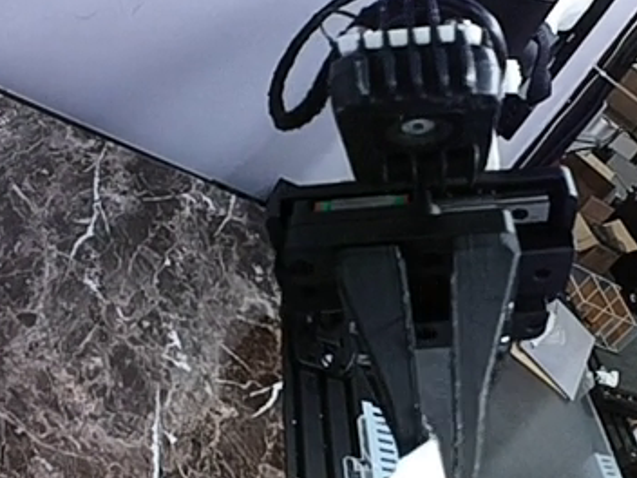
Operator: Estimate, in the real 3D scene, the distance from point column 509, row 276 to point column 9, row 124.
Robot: 621 millimeters or so.
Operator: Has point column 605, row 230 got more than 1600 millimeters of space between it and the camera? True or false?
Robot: True.
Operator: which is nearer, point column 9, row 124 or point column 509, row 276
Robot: point column 509, row 276
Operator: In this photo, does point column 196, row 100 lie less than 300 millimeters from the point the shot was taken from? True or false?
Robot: False.
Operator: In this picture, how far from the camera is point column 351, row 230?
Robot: 192 millimeters.
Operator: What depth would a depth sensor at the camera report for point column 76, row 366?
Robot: Its depth is about 475 millimeters.
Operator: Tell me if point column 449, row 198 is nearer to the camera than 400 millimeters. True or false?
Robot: True.
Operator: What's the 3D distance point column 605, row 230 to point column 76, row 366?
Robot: I get 3545 millimeters.
